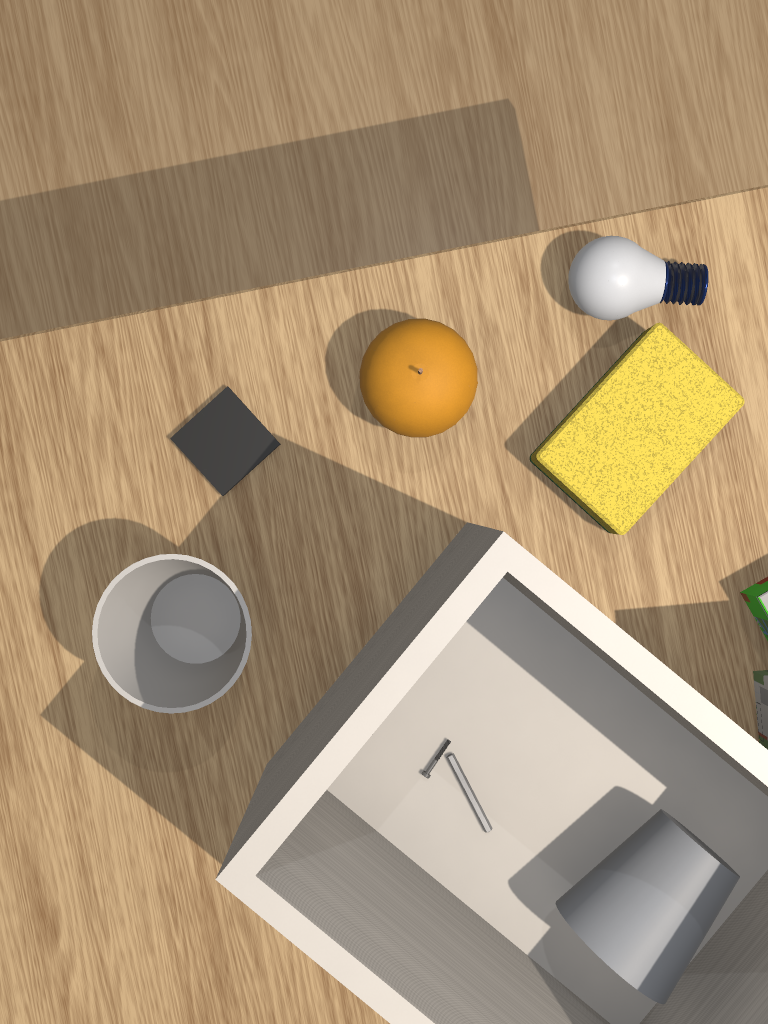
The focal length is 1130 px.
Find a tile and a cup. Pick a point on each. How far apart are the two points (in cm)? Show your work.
Tile: pixel (225, 441), depth ≈ 71.3 cm
Cup: pixel (171, 633), depth ≈ 71.7 cm
Gap across the image ≈ 12.6 cm
Depth gap = 71.7 - 71.3 = 0.4 cm
Straight-line distance = sqrt(gap across the image^2 + depth gap^2) = sqrt(12.6^2 + 0.4^2) = 12.6 cm
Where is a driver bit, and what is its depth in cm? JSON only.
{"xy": [469, 792], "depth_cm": 71.4}
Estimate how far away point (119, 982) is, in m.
0.723
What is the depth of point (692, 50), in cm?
160.9
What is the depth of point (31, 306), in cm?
161.2
